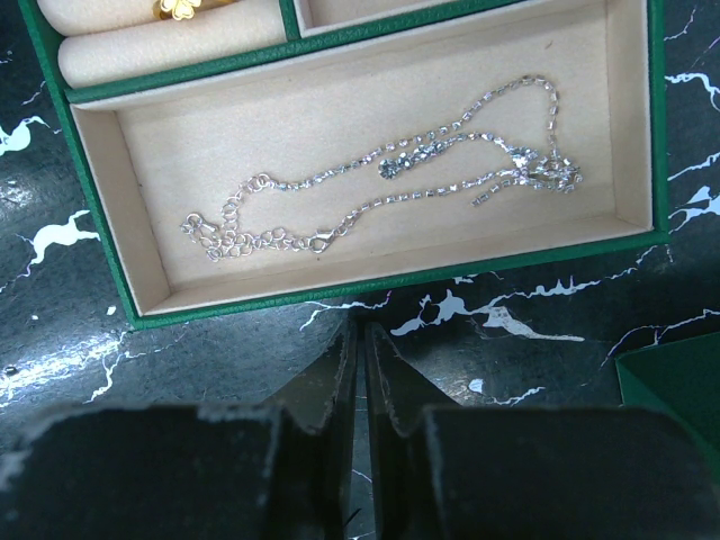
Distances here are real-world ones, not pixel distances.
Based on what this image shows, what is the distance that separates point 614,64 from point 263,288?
11.9 cm

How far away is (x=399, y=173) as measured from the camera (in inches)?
5.32

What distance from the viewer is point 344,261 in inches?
5.59

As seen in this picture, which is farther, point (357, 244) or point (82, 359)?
point (82, 359)

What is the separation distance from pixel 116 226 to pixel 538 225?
128mm

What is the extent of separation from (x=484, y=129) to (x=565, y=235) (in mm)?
39

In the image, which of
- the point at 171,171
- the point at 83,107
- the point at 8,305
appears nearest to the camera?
the point at 83,107

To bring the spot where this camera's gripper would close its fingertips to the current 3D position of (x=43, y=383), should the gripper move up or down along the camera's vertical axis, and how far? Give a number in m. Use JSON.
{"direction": "down", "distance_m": 0.022}

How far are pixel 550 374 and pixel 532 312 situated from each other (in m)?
0.024

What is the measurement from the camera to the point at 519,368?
5.99 inches

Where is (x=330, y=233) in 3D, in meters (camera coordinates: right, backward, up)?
(-0.011, -0.139, 0.013)

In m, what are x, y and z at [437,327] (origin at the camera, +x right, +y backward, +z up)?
(0.025, -0.150, -0.018)

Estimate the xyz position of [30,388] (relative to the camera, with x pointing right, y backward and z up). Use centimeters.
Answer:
(-12.8, -16.7, -4.4)

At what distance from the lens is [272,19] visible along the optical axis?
0.110m

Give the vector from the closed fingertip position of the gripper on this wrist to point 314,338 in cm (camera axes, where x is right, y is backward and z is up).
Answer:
(-1.6, -0.5, -0.3)

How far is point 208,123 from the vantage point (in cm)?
13.4

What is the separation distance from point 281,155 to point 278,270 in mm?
37

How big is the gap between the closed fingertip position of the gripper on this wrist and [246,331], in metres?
0.040

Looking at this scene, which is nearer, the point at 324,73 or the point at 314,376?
the point at 314,376

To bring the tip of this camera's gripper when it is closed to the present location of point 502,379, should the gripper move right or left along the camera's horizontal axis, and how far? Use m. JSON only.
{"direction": "right", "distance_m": 0.050}

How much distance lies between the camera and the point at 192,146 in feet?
0.448

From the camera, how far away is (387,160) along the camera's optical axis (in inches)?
5.27

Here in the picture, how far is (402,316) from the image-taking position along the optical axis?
15.0 centimetres

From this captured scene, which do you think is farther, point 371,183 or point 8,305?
point 8,305

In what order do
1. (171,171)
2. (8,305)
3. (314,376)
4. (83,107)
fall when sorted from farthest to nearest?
1. (8,305)
2. (171,171)
3. (83,107)
4. (314,376)

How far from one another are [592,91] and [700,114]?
0.033m

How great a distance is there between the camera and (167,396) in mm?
164
